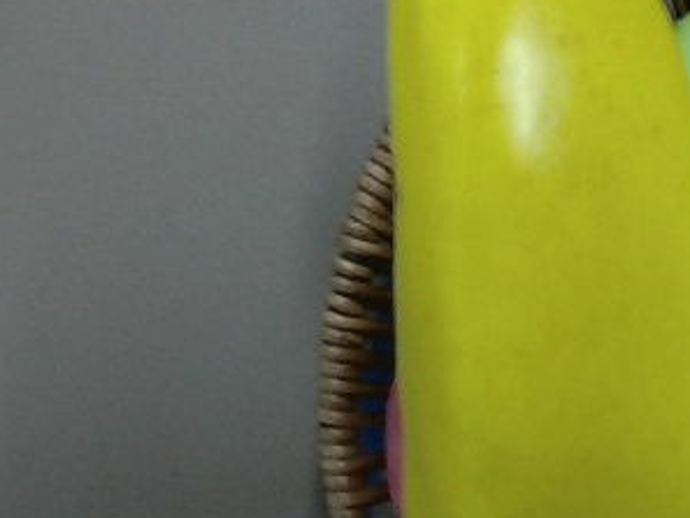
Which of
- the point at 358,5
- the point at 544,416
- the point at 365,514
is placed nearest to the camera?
the point at 544,416

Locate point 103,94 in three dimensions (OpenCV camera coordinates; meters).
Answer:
(-0.060, -0.041, 0.273)

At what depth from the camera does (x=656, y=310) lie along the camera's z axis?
11.3 centimetres

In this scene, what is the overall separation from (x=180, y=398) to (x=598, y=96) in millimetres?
182

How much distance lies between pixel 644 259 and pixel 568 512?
28mm

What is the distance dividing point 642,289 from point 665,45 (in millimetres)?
31

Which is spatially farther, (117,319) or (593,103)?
(117,319)

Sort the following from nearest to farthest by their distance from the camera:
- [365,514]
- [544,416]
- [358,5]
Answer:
[544,416], [365,514], [358,5]

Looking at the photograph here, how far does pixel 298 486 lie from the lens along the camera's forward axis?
0.895ft

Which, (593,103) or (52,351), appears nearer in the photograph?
(593,103)

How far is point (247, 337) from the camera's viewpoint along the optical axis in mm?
273

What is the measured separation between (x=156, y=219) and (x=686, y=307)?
7.08 inches

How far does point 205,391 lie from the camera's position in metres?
0.274

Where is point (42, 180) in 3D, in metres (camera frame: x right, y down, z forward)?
(-0.075, -0.020, 0.276)

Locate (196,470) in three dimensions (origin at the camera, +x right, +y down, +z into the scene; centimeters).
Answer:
(-3.6, 5.1, 27.6)

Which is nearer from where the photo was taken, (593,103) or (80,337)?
(593,103)

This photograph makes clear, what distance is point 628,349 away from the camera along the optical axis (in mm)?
112

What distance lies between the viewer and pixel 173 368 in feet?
0.902

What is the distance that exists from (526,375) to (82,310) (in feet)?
0.604

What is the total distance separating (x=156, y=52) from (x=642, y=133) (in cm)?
17.9

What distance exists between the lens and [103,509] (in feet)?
0.915

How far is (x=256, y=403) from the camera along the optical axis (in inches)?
10.75

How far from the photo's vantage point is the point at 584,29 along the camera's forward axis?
0.116 metres
